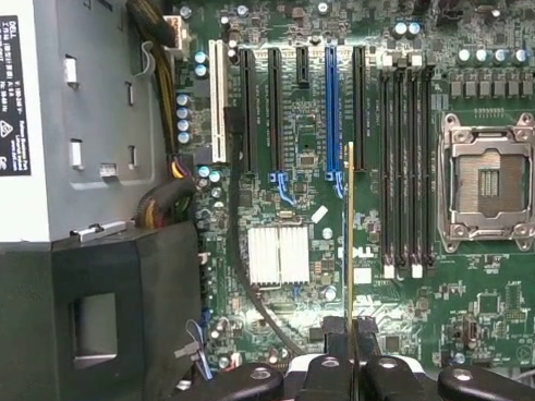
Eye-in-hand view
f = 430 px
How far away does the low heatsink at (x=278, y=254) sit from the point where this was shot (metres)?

0.32 metres

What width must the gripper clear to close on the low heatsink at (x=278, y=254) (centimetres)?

4 centimetres

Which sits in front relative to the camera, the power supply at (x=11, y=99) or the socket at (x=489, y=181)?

The power supply

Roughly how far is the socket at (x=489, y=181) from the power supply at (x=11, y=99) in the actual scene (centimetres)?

29 centimetres

